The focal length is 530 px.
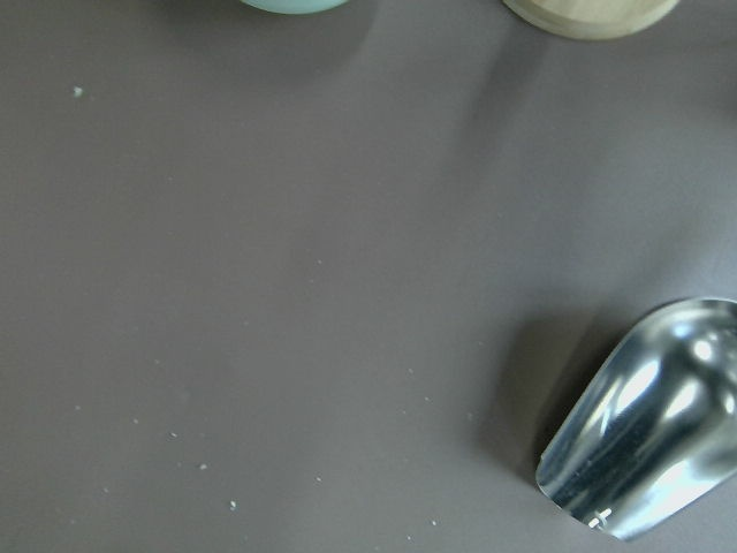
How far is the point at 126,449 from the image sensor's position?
0.297 metres

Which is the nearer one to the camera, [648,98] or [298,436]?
[298,436]

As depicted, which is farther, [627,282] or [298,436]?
[627,282]

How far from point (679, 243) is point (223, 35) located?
1.004ft

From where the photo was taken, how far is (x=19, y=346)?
297mm

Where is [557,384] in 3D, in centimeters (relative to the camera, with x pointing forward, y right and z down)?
(31.6, 11.2, 6.5)

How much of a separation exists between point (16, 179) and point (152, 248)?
3.42 inches

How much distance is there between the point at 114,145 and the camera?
12.19 inches

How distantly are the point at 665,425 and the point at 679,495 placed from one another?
38 mm

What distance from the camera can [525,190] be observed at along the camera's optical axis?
325 mm

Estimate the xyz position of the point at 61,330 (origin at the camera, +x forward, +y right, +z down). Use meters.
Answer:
(0.300, -0.174, 0.031)

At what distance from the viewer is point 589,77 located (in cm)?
33.4

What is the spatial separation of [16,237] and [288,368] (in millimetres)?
171

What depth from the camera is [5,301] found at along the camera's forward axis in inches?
11.76

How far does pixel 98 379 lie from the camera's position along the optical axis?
0.299m

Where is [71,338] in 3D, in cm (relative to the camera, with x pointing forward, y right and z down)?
(30.0, -16.8, 3.6)

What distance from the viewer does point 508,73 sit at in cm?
33.1

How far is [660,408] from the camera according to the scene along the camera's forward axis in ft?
0.980

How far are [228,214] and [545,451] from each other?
224 millimetres

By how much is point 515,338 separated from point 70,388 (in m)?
0.256

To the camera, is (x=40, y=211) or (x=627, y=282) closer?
(x=40, y=211)
